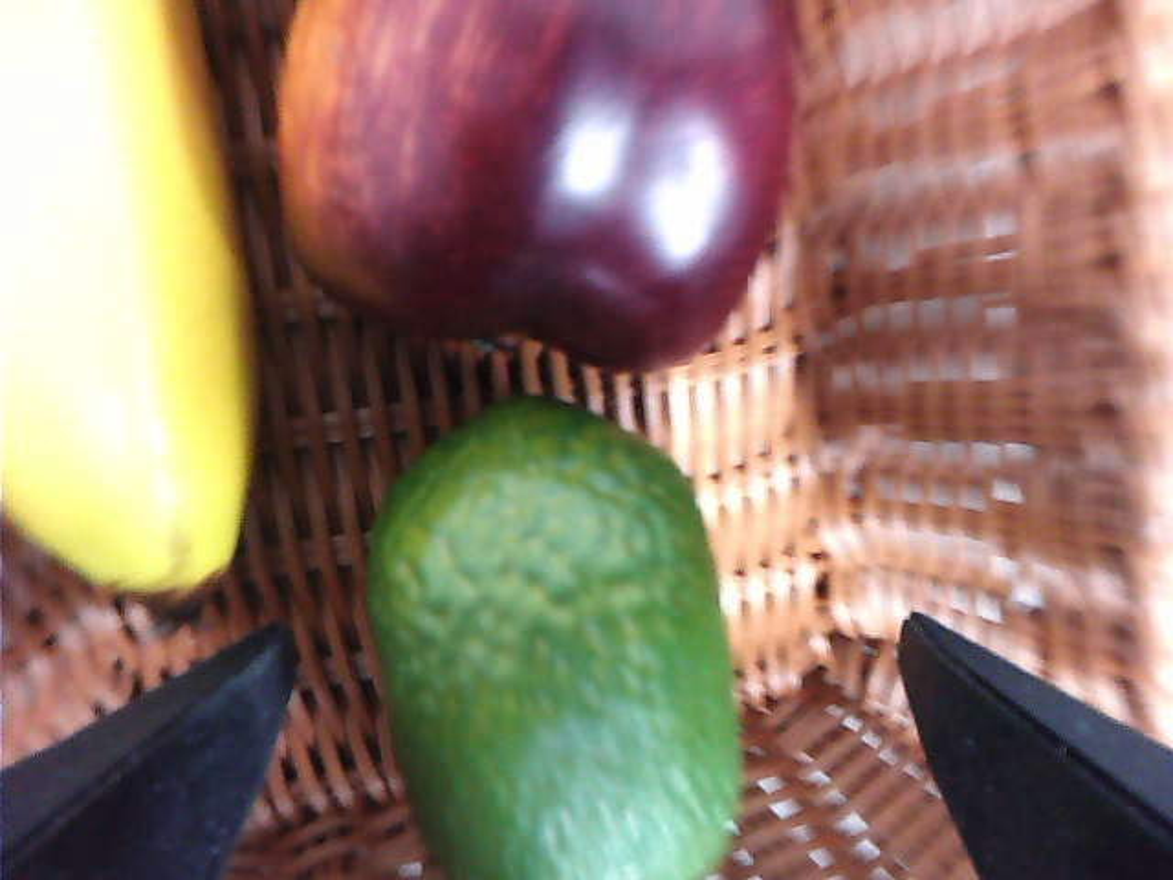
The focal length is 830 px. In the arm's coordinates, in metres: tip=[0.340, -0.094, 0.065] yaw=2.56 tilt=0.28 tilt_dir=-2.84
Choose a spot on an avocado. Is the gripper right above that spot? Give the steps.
Avocado: pixel (548, 642)
Going straight down, the gripper lands at: (607, 641)
Offset right in the image ≈ -0.011 m
Offset up in the image ≈ 0.008 m
Image right, in the arm's axes = (cos(yaw), sin(yaw)) = (cos(2.56), sin(2.56)) = (-0.836, 0.549)
Image up, in the arm's axes = (-sin(yaw), cos(yaw)) = (-0.549, -0.836)
Move = offset right × image right + offset up × image up = -0.011 × (-0.836, 0.549) + 0.008 × (-0.549, -0.836) = (0.005, -0.013) m
New position = tip + move = (0.340, -0.094) + (0.005, -0.013) = (0.345, -0.107) m
Length of the move = √(0.005² + (-0.013)²) = 0.014 m
Lined up (within 0.02 m)? 0.014 < 0.02, so yes
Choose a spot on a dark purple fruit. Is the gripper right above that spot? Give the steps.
Dark purple fruit: pixel (548, 165)
Going straight down, the gripper lands at: (607, 641)
Offset right in the image ≈ -0.010 m
Offset up in the image ≈ 0.063 m
Image right, in the arm's axes = (cos(yaw), sin(yaw)) = (cos(2.56), sin(2.56)) = (-0.836, 0.549)
Image up, in the arm's axes = (-sin(yaw), cos(yaw)) = (-0.549, -0.836)
Move = offset right × image right + offset up × image up = -0.010 × (-0.836, 0.549) + 0.063 × (-0.549, -0.836) = (-0.026, -0.058) m
New position = tip + move = (0.340, -0.094) + (-0.026, -0.058) = (0.314, -0.152) m
Length of the move = √((-0.026)² + (-0.058)²) = 0.064 m
Lined up (within 0.02 m)? 0.064 ≥ 0.02, so no
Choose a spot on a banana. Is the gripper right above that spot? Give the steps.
Banana: pixel (110, 292)
Going straight down, the gripper lands at: (607, 641)
Offset right in the image ≈ -0.061 m
Offset up in the image ≈ 0.051 m
Image right, in the arm's axes = (cos(yaw), sin(yaw)) = (cos(2.56), sin(2.56)) = (-0.836, 0.549)
Image up, in the arm's axes = (-sin(yaw), cos(yaw)) = (-0.549, -0.836)
Move = offset right × image right + offset up × image up = -0.061 × (-0.836, 0.549) + 0.051 × (-0.549, -0.836) = (0.023, -0.076) m
New position = tip + move = (0.340, -0.094) + (0.023, -0.076) = (0.363, -0.170) m
Length of the move = √(0.023² + (-0.076)²) = 0.079 m
Lined up (within 0.02 m)? 0.079 ≥ 0.02, so no
